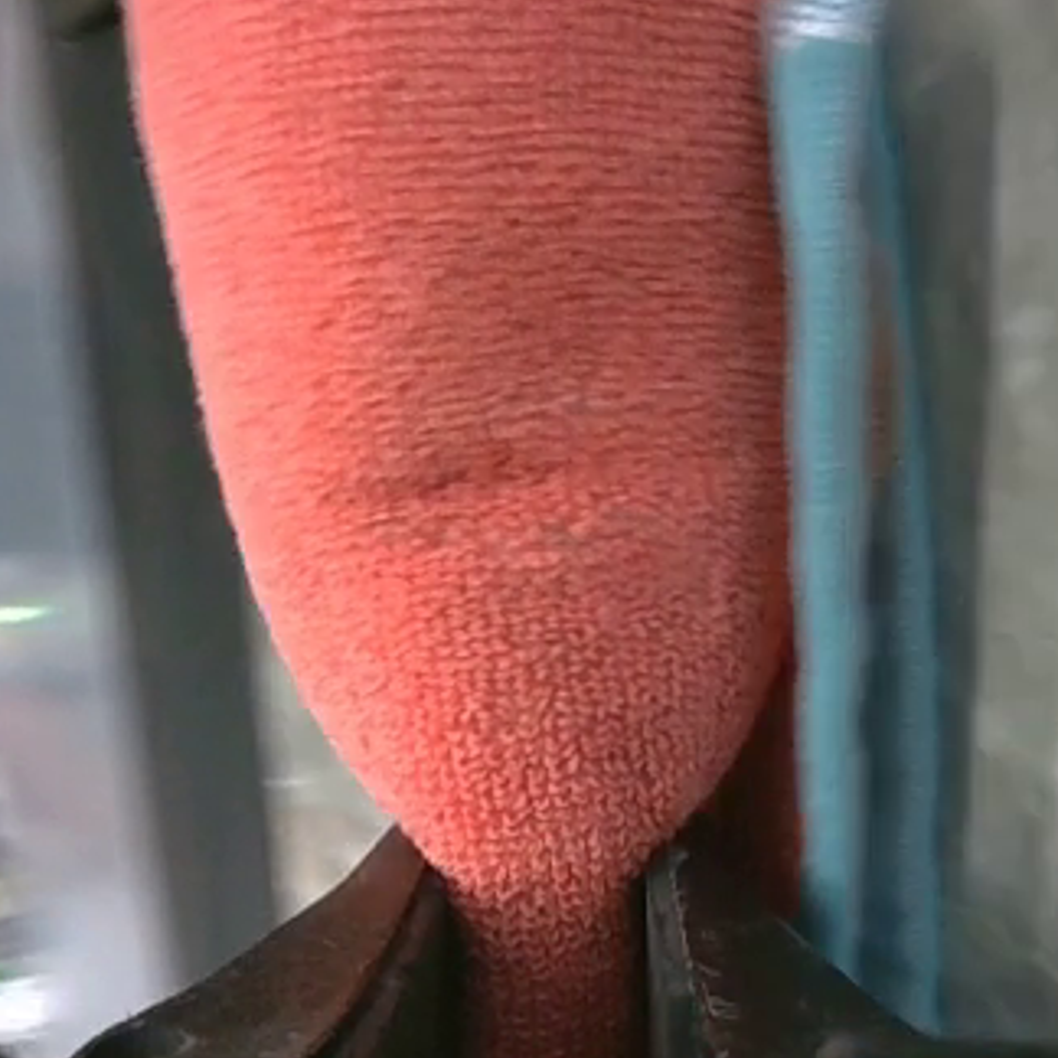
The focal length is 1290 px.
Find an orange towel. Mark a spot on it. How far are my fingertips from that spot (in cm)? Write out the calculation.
Where the fingertips would meet: at (565, 809), depth ≈ 14.9 cm
Orange towel: at (488, 364), depth ≈ 10.0 cm
Forward = object depth − fingertip depth = 10.0 − 14.9 = -4.9 cm
Right of the fingertips ≈ -0.4 cm
Down from the fingertips ≈ -4.1 cm
Distance = √(forward² + right² + down²) = √((-4.9)² + (-0.4)² + (-4.1)²) = 6.4 cm
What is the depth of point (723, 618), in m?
0.109
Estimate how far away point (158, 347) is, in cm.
30.7
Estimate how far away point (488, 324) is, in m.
0.100
